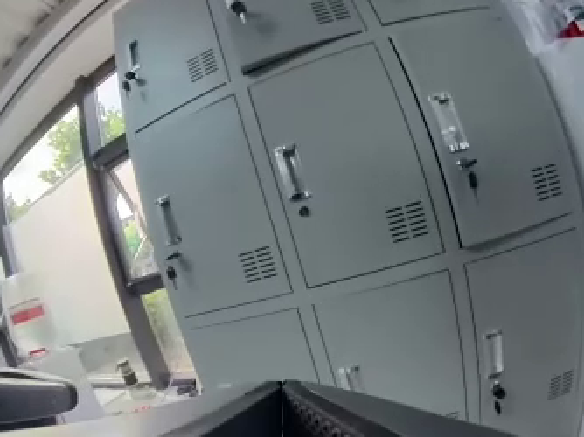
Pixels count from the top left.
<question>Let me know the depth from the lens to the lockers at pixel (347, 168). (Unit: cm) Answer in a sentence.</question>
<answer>In this image, the depth of the lockers at pixel (347, 168) is roughly 45.3 cm.</answer>
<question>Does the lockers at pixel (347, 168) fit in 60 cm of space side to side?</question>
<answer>Yes.</answer>
